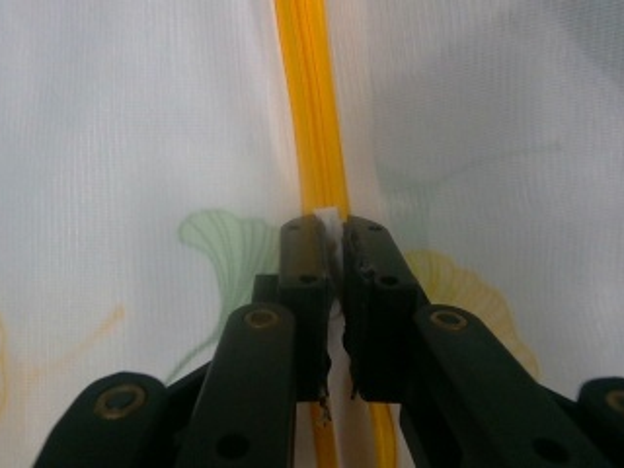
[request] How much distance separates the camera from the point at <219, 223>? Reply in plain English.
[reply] 10.2 cm.
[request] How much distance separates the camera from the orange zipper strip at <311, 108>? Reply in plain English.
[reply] 9.9 cm.
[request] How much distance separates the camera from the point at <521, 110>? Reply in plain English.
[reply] 11.6 cm.
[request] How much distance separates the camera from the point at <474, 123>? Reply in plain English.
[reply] 10.0 cm.
